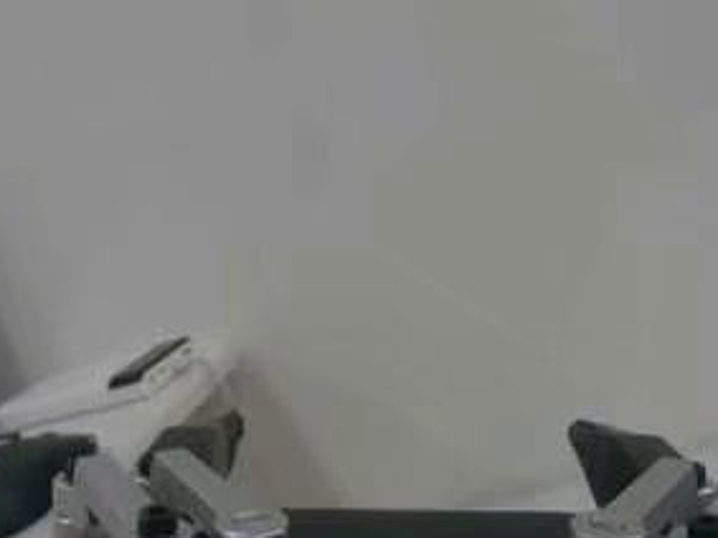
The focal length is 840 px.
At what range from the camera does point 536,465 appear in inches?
28.34

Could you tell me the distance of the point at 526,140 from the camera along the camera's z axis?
0.661m

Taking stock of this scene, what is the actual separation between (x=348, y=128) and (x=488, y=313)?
19.3cm

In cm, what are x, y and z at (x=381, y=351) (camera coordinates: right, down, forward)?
(2.0, 7.1, 73.0)

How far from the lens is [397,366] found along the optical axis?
73.0 centimetres

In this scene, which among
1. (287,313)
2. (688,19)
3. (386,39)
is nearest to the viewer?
(688,19)

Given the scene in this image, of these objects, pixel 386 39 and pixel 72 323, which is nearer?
pixel 386 39

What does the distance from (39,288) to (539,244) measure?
18.33 inches

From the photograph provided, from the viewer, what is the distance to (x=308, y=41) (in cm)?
68.4

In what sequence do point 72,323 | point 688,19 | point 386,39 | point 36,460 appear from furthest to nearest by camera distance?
point 72,323 > point 386,39 > point 688,19 > point 36,460

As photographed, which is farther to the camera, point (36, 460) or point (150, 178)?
point (150, 178)

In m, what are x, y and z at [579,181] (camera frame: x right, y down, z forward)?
(0.176, -0.070, 0.658)

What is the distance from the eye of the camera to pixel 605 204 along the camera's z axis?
0.658 meters

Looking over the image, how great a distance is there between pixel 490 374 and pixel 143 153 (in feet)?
1.180

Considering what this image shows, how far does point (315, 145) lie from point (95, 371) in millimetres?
284

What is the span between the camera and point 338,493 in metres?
0.771

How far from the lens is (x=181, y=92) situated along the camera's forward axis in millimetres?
719

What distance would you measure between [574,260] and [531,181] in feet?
0.239

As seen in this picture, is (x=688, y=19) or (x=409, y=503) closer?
(x=688, y=19)

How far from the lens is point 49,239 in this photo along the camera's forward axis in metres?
0.782

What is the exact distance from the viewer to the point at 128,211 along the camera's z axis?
0.756m

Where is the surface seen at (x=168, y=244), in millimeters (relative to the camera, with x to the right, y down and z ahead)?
(-171, -22, 755)

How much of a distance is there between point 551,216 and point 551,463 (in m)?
0.212
